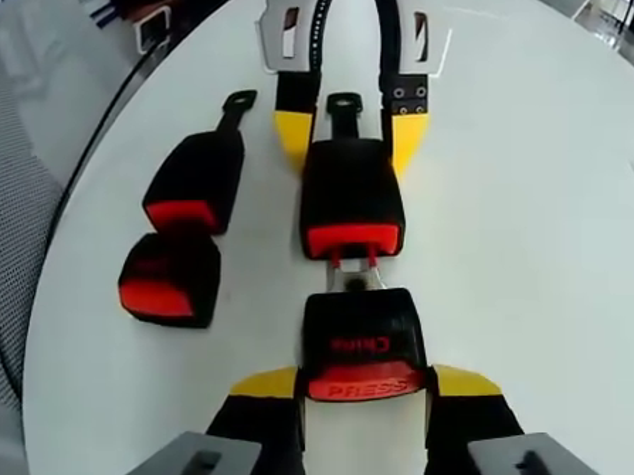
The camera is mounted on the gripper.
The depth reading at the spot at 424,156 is 20.0 cm.
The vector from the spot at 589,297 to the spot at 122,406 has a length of 28.7 cm.
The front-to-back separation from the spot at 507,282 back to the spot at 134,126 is 12.0 cm.
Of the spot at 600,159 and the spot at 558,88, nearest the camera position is the spot at 600,159.
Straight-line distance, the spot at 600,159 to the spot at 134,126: 49.3 cm.
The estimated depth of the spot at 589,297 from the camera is 13.0 cm.
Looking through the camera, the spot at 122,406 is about 12.0 cm away.
